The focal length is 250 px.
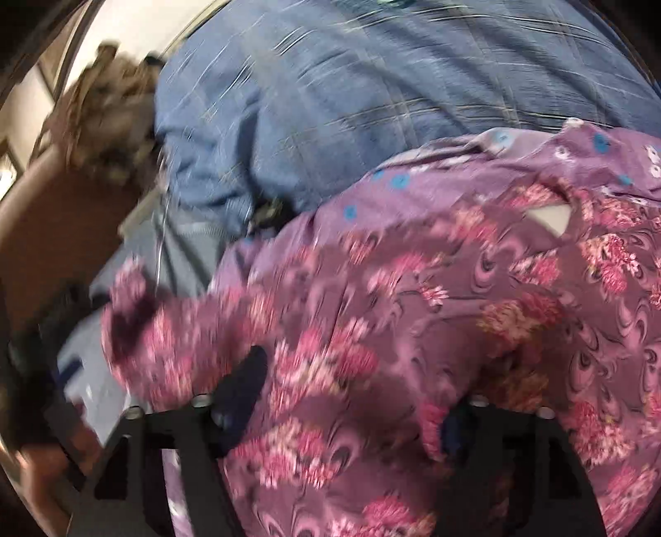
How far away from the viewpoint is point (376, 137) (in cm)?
27.3

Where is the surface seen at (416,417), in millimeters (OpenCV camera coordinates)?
(44, 72, 118)

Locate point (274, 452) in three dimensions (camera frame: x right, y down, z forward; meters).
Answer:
(-0.039, 0.108, 0.133)

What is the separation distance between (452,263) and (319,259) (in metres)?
0.117

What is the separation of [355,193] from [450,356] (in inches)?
9.31

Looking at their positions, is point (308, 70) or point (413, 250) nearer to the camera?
point (413, 250)

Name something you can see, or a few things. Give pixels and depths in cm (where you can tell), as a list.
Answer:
- white label (554, 217)
- garment (413, 331): 15.0 cm

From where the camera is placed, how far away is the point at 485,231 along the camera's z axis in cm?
16.3

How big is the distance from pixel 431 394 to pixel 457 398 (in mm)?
15

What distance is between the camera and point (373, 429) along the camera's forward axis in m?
0.123

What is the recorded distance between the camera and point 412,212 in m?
0.238

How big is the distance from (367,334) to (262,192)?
300mm

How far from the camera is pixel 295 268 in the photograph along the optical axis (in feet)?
0.783

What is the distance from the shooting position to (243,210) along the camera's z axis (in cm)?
38.9

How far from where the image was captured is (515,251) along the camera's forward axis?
14.3cm

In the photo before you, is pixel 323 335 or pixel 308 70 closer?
pixel 323 335

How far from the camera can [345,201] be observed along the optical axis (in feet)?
1.009

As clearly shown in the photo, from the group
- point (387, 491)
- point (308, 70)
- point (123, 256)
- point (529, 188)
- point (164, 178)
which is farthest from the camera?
point (164, 178)
